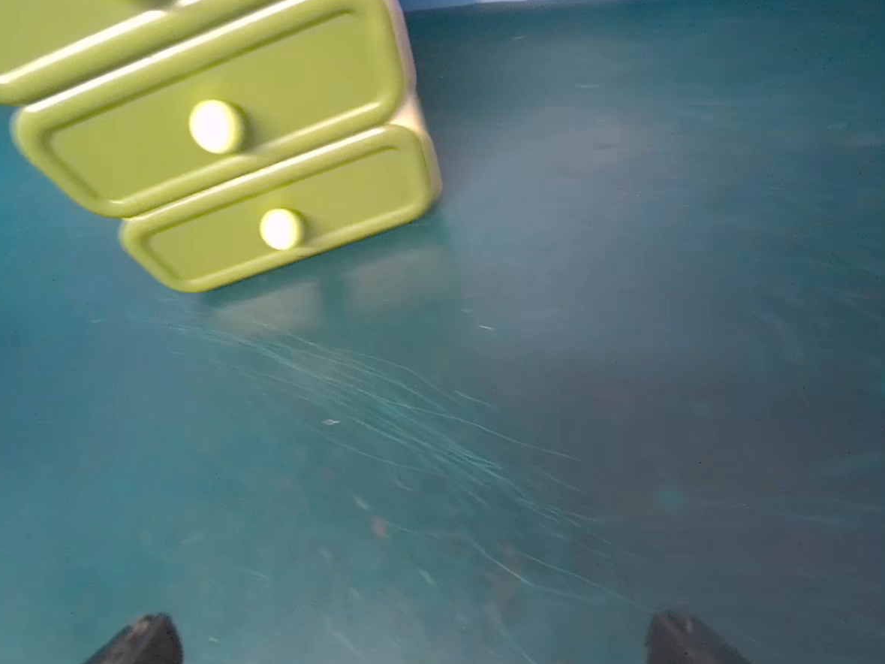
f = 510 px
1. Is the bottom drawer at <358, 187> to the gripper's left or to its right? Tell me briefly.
left
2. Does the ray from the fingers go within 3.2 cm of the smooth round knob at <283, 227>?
no
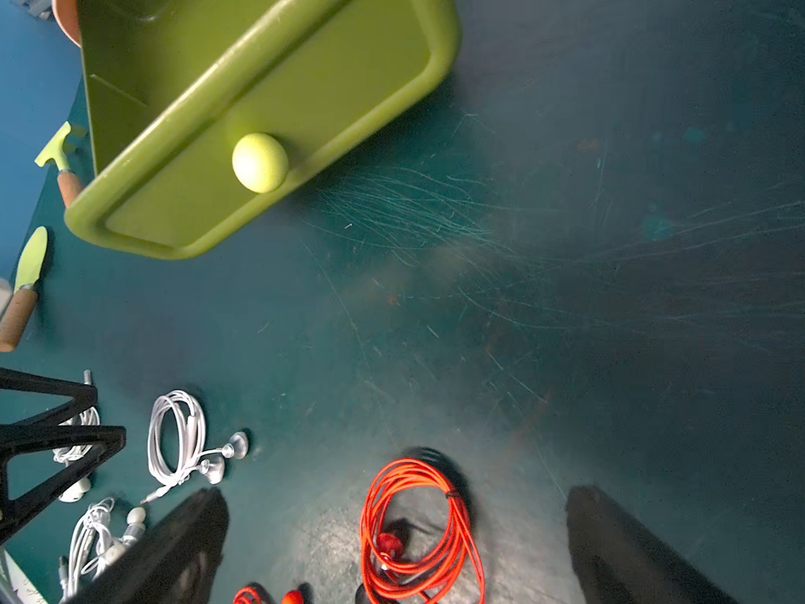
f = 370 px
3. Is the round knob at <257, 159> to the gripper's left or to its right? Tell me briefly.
left
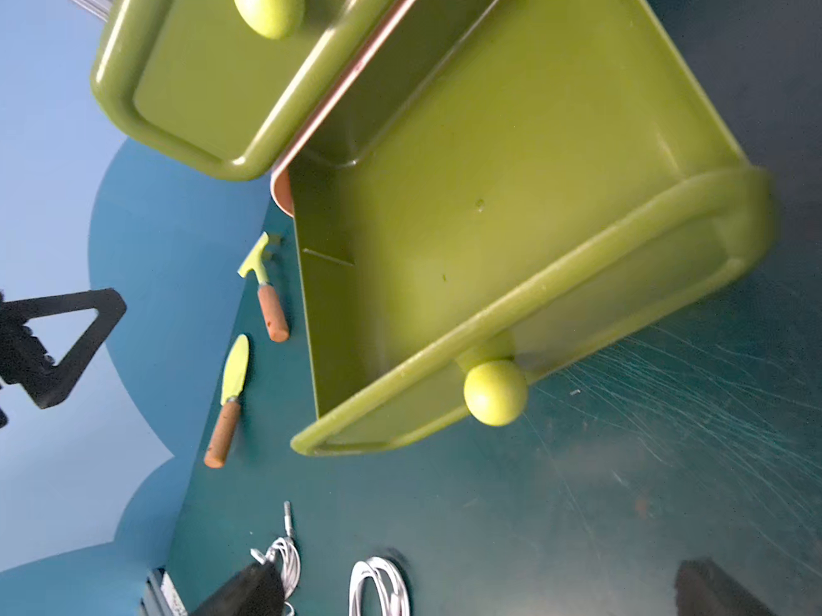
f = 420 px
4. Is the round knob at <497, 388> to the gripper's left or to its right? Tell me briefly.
right
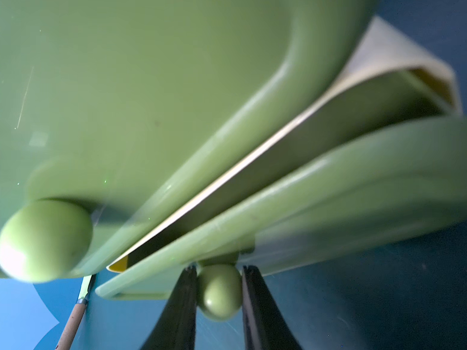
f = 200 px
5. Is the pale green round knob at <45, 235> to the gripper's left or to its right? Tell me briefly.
left
